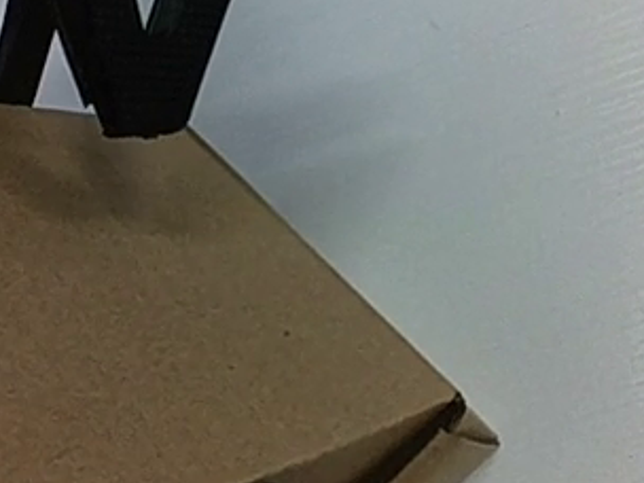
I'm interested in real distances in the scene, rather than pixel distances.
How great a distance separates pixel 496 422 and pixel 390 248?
2.42 inches

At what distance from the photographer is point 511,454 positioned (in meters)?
0.18

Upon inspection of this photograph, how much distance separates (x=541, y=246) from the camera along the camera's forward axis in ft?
0.65

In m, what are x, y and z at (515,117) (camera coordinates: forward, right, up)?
(0.214, 0.059, 0.037)

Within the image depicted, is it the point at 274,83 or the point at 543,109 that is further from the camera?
the point at 274,83

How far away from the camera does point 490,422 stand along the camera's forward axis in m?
0.19

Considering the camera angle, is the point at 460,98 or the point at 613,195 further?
the point at 460,98

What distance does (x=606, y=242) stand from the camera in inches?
7.49

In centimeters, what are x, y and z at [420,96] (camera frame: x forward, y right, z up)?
(23.0, 3.2, 4.7)

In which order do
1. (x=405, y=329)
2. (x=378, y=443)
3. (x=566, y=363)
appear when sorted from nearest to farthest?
(x=378, y=443)
(x=566, y=363)
(x=405, y=329)

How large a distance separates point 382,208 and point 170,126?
0.12 metres

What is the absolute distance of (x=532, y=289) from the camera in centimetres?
19.5

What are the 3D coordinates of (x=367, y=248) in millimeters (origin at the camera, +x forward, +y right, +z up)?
(221, 14, -2)

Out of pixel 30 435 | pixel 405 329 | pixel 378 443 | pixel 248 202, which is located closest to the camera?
pixel 30 435

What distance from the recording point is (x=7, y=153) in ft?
0.43

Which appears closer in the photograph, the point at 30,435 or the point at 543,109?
the point at 30,435

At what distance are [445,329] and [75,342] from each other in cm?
12.3

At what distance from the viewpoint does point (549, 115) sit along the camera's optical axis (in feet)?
0.69

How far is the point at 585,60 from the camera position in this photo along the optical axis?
0.689ft

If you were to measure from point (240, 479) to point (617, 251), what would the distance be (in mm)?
134

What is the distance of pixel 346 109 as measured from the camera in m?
0.24

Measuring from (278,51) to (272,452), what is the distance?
0.619ft

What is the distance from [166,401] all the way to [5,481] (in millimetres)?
29
